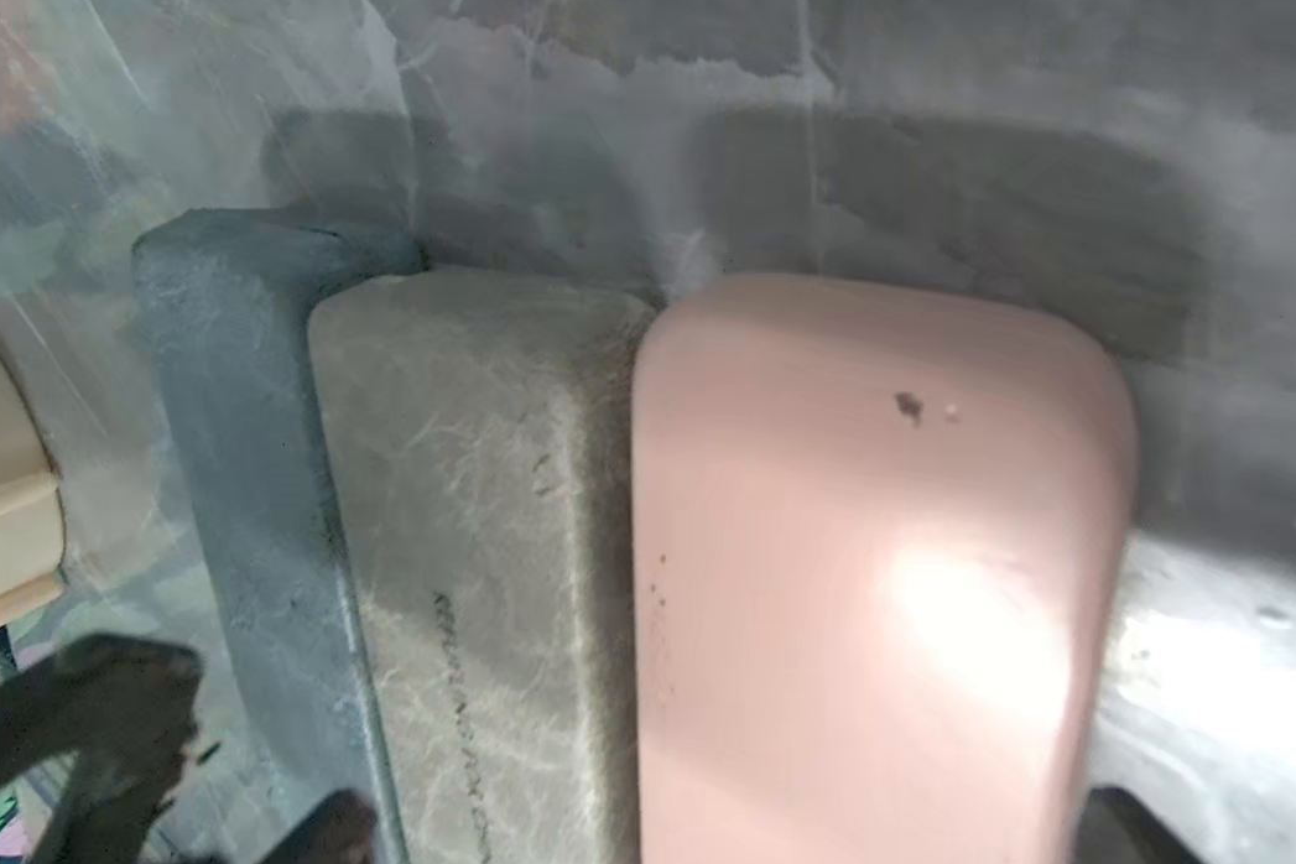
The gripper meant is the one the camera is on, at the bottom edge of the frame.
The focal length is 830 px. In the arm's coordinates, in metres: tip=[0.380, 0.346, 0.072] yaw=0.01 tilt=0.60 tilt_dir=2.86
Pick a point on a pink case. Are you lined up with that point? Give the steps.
Pink case: pixel (867, 667)
Going straight down, the gripper lands at: (805, 699)
Offset right in the image ≈ 0.009 m
Offset up in the image ≈ 0.009 m
Image right, in the arm's axes = (cos(yaw), sin(yaw)) = (cos(0.01), sin(0.01)) = (1.000, 0.010)
Image up, in the arm's axes = (-sin(yaw), cos(yaw)) = (-0.010, 1.000)
Move = offset right × image right + offset up × image up = 0.009 × (1.000, 0.010) + 0.009 × (-0.010, 1.000) = (0.009, 0.009) m
Goal = tip + move = (0.380, 0.346) + (0.009, 0.009) = (0.389, 0.355) m
Length of the move = √(0.009² + 0.009²) = 0.013 m
Lined up (within 0.02 m)? 0.013 < 0.02, so yes
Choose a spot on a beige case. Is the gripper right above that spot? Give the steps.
Beige case: pixel (480, 540)
Going straight down, the gripper lands at: (805, 699)
Offset right in the image ≈ -0.059 m
Offset up in the image ≈ 0.008 m
Image right, in the arm's axes = (cos(yaw), sin(yaw)) = (cos(0.01), sin(0.01)) = (1.000, 0.010)
Image up, in the arm's axes = (-sin(yaw), cos(yaw)) = (-0.010, 1.000)
Move = offset right × image right + offset up × image up = -0.059 × (1.000, 0.010) + 0.008 × (-0.010, 1.000) = (-0.059, 0.007) m
Goal = tip + move = (0.380, 0.346) + (-0.059, 0.007) = (0.321, 0.353) m
Length of the move = √((-0.059)² + 0.007²) = 0.059 m
Lined up (within 0.02 m)? 0.059 ≥ 0.02, so no
